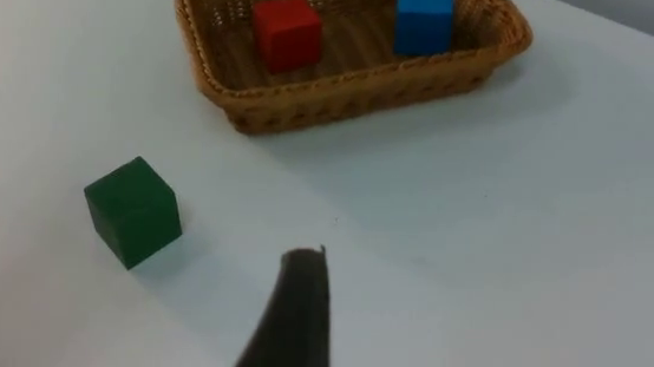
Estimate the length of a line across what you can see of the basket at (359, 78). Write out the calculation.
True size ~ 29.2 cm
Edge pixels: (192, 62), (514, 5)
Apparent size = sqrt((514 - 192)**2 + (62 - 5)**2) = 327 px
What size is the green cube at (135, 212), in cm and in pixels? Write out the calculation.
True size ~ 6.7 cm
Edge pixels: (110, 174), (159, 248)
Apparent size = sqrt((159 - 110)**2 + (248 - 174)**2) = 89 px
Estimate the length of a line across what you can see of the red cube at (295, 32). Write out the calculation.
True size ~ 6.4 cm
Edge pixels: (255, 39), (321, 28)
Apparent size = sqrt((321 - 255)**2 + (39 - 28)**2) = 67 px
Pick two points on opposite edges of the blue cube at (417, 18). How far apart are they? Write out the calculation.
True size ~ 5.0 cm
Edge pixels: (396, 18), (452, 18)
Apparent size = 452 - 396 = 56 px
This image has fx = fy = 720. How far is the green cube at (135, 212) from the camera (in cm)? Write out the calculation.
Depth = focal length * true size / apparent size = 720 * 6.7 / 89 = 54.2 cm
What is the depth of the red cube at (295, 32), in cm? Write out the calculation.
Depth = focal length * true size / apparent size = 720 * 6.4 / 67 = 68.8 cm
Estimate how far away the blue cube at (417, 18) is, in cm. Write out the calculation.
Depth = focal length * true size / apparent size = 720 * 5.0 / 56 = 64.3 cm
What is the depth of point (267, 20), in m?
0.643
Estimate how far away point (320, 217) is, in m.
0.559
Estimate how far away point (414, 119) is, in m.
0.636
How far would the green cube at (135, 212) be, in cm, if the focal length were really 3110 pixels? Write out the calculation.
Depth = focal length * true size / apparent size = 3110 * 6.7 / 89 = 234.1 cm
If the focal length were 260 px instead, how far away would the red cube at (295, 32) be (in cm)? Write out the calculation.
Depth = focal length * true size / apparent size = 260 * 6.4 / 67 = 24.8 cm
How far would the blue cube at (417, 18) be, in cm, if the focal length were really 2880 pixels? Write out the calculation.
Depth = focal length * true size / apparent size = 2880 * 5.0 / 56 = 257.1 cm
